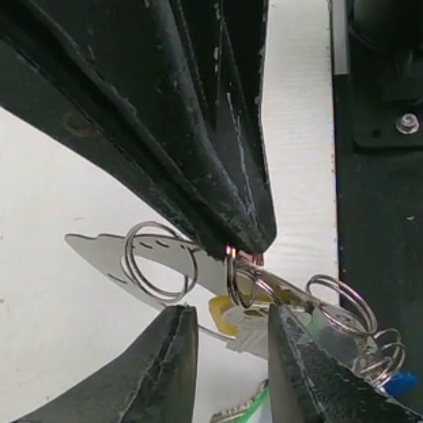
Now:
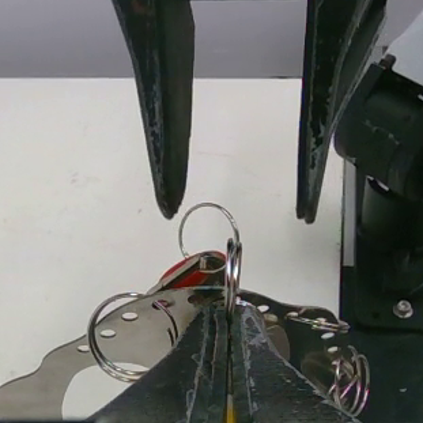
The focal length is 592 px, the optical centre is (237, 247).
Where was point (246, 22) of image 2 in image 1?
out of view
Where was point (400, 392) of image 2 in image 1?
[407, 221]
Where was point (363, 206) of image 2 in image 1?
out of view
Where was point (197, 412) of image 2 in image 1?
on the gripper
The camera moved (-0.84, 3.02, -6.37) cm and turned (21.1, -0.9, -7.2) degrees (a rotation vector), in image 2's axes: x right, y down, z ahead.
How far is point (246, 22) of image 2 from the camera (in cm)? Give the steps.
Match in image 1: out of view, so can't triangulate
Estimated depth: about 75.1 cm
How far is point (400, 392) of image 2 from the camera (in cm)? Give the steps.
Match in image 1: (407, 221)
Lens distortion: small
Corrected for the turn = (407, 221) rotated by (-21.1, 0.9, 7.2) degrees = (416, 470)
Shift in y = 470 - 392 = 78 px
Pixels from centre = 470 - 247 = 223 px
Depth = (focal length * move down - pixels from centre * move ahead) / shift = (592 * 3.02 - 223 * (-6.37)) / 78 = (1787.84 - (-1420.51)) / 78 = 3208.35 / 78 = 41.1 cm
